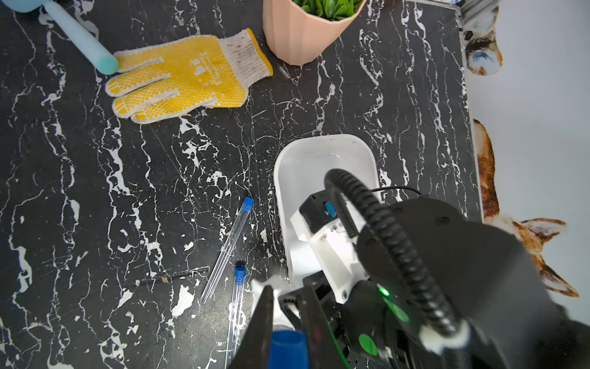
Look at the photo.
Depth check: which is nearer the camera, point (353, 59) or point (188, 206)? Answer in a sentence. I'd say point (188, 206).
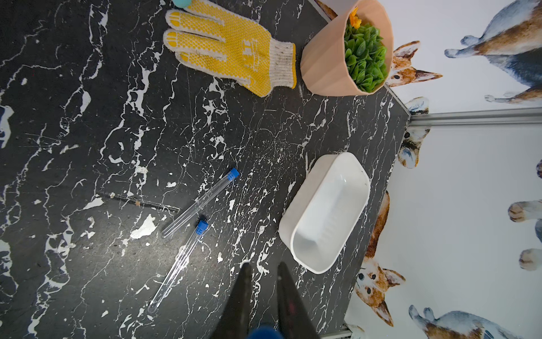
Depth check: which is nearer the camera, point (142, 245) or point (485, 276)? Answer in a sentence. I'd say point (142, 245).
